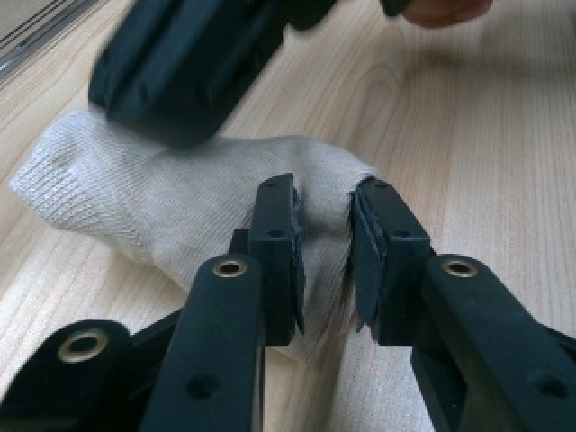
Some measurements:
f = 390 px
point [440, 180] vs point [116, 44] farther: point [440, 180]
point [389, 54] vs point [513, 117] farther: point [389, 54]
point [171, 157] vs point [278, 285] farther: point [171, 157]
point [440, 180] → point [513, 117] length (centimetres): 5
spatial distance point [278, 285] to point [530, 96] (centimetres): 16
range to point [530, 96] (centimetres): 17
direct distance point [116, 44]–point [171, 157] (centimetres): 3
